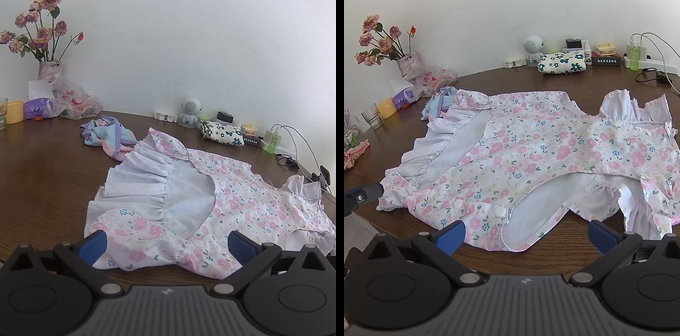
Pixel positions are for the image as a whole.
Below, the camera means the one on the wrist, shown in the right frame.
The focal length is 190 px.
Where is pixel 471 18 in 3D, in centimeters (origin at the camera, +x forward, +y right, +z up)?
(65.5, -19.5, 65.9)

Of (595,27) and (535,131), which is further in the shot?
(595,27)

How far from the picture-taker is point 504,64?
784 mm

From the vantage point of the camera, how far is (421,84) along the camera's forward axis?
31.69 inches

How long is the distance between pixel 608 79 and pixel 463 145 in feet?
1.395

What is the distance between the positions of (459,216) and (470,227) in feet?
0.080

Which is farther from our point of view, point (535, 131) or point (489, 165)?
point (535, 131)

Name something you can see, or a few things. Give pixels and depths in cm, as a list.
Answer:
- floral romper (540, 144): 29.9 cm
- table (578, 247): 17.4 cm

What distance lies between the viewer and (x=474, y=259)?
0.194 m

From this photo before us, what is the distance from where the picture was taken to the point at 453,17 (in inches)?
26.05

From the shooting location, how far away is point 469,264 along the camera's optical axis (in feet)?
0.627

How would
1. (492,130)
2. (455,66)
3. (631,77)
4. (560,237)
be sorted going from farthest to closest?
1. (455,66)
2. (631,77)
3. (492,130)
4. (560,237)

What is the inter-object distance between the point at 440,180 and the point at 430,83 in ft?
2.506

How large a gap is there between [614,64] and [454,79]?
2.196 ft

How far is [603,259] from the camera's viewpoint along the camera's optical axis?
6.1cm

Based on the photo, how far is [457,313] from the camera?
38mm

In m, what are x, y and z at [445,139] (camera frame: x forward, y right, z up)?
(0.388, -0.140, 0.059)

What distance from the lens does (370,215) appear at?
0.296 m
